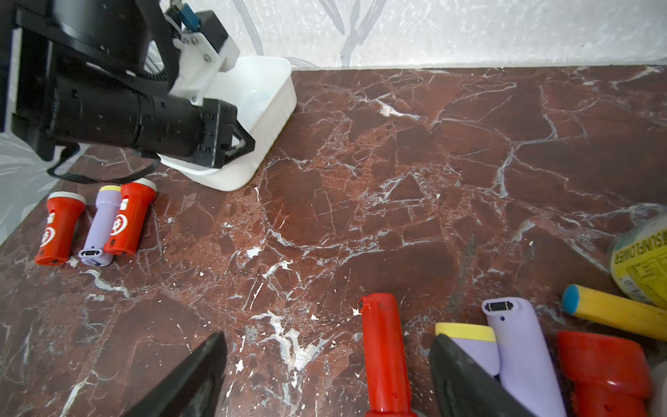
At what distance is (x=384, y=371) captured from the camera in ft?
0.66

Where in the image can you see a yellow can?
(642, 260)

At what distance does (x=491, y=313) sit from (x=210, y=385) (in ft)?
0.75

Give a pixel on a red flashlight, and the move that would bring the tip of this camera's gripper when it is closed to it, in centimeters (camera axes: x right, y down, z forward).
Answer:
(385, 354), offset (5.2, 6.8, 11.1)

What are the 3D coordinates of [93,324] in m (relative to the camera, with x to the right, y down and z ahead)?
(-0.326, 0.150, 0.329)

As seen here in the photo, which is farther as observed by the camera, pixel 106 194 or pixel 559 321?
pixel 106 194

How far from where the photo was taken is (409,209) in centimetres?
29.9

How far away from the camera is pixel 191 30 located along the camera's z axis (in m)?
0.24

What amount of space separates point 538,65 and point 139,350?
26.63 inches

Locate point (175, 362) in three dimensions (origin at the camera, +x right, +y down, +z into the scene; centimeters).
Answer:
(-17.8, 16.9, 27.9)

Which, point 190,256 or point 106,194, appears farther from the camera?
point 106,194

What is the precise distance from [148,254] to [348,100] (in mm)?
404

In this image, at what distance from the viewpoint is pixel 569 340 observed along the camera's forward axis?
7.31 inches

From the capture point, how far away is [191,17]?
0.23m

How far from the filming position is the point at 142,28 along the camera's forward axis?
0.17 metres

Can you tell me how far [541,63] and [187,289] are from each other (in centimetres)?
62.7

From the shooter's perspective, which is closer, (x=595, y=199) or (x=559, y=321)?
(x=559, y=321)

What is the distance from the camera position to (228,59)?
0.27m

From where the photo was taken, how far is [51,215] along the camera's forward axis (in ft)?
1.32
